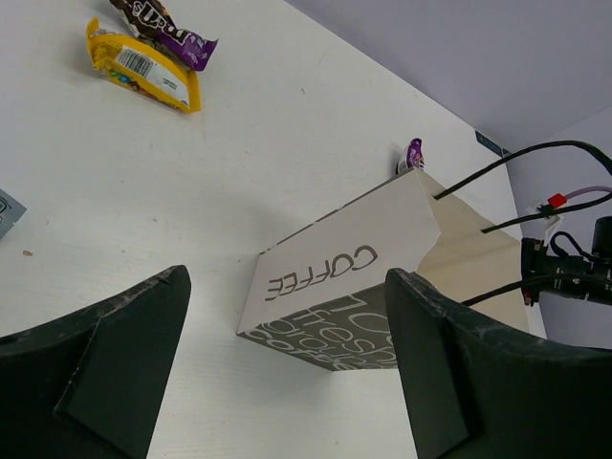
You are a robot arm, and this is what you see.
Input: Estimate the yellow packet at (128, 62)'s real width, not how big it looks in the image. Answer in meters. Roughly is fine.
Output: 0.05 m
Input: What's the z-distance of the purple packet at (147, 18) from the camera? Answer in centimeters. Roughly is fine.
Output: 41 cm
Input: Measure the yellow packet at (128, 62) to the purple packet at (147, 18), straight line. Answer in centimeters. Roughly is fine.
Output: 8 cm
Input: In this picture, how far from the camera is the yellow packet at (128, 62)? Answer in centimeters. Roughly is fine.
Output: 37 cm
